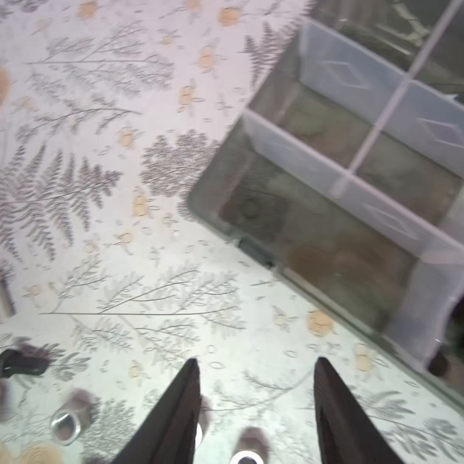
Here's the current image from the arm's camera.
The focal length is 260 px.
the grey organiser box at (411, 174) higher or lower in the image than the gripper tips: higher
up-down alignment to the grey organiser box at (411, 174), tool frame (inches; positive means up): 1.3
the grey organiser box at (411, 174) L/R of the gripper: right
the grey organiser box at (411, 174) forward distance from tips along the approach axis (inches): 5.1
